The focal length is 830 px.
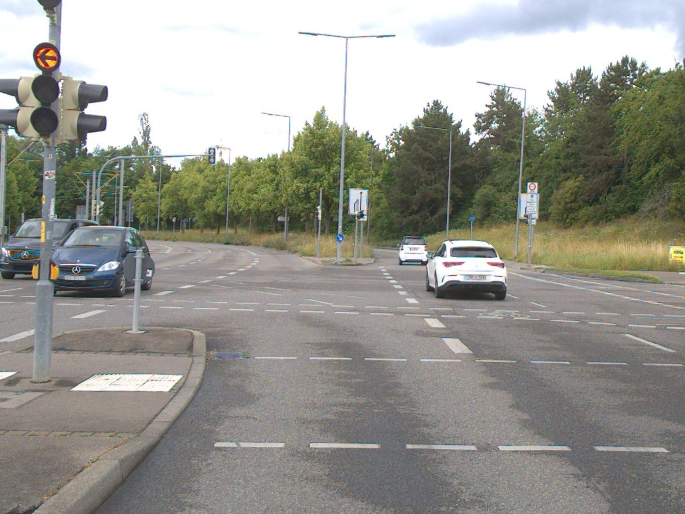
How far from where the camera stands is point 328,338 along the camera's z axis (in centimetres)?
1195

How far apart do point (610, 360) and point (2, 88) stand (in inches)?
294

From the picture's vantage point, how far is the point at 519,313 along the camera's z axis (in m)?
16.7

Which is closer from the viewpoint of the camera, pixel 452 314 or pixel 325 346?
pixel 325 346

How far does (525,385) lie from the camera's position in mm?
8387

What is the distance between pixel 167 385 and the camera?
8.08 metres

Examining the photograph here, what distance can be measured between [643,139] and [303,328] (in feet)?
184

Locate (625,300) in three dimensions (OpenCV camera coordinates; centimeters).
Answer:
(733, 108, 2111)

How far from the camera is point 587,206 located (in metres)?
69.9

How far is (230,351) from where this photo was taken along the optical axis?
10658 millimetres

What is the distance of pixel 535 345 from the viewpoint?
11.6 m

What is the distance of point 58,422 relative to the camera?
6.59m

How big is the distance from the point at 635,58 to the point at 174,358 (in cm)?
6767

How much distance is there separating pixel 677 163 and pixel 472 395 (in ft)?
188

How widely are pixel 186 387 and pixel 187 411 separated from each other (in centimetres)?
101

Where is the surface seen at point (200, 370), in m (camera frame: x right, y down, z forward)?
(-1.54, 1.16, 9.08)

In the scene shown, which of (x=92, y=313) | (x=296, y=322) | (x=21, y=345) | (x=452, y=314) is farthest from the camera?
(x=452, y=314)

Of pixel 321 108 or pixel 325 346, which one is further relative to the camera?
pixel 321 108

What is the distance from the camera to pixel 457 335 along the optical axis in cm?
1261

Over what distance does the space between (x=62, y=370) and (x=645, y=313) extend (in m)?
12.4

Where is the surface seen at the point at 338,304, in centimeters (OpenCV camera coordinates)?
(-9, 99, 1829)

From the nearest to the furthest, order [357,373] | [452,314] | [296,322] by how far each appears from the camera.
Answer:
[357,373] → [296,322] → [452,314]

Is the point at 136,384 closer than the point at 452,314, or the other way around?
the point at 136,384
